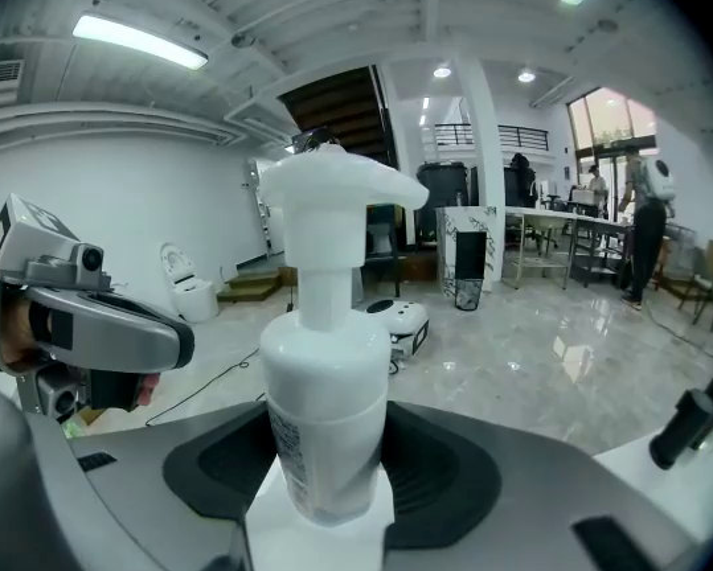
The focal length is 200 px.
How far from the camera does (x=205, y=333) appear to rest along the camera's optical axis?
1.60 metres

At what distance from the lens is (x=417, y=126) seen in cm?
267.2

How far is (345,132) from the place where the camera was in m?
2.85

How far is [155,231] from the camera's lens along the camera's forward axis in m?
1.63

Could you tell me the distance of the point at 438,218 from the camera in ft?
6.28

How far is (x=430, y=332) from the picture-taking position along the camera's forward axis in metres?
1.31

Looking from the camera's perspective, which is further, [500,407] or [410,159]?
[410,159]

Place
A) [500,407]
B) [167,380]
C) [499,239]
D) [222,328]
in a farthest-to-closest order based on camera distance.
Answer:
[499,239]
[222,328]
[167,380]
[500,407]

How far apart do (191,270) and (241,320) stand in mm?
1059

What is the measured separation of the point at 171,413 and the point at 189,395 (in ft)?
0.52

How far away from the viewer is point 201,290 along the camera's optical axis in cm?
181.7

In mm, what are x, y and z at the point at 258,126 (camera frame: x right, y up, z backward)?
(-1479, 2621, -2542)

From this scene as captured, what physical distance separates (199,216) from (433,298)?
124.20 inches

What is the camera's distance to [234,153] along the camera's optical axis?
291.3cm

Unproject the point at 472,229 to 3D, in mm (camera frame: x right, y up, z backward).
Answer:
(990, 483, -1590)

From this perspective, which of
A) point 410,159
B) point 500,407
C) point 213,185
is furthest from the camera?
point 213,185

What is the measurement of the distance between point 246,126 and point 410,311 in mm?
3499

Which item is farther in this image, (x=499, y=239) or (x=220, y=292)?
(x=220, y=292)

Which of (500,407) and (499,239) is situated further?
(499,239)

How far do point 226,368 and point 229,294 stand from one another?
5.401 feet

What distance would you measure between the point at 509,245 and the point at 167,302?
4267 millimetres

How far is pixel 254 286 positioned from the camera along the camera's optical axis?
8.415 ft

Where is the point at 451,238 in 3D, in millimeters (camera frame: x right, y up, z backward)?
(819, 407, -1653)
